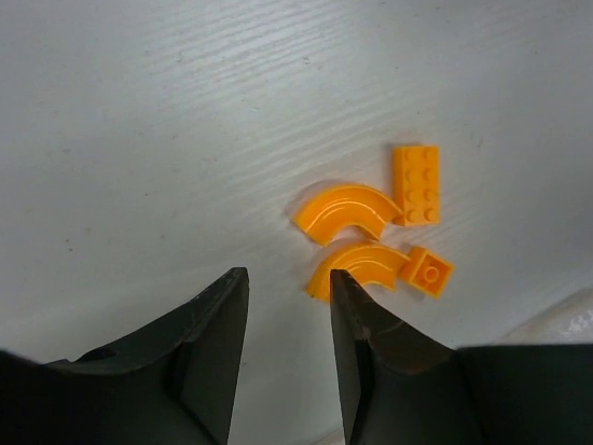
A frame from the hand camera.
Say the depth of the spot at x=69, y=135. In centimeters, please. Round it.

15

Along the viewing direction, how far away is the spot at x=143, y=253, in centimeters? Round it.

16

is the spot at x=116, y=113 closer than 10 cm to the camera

no

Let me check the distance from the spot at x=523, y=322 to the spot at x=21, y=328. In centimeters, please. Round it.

21

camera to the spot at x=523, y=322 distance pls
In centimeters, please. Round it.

19

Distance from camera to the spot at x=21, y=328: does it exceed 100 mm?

yes

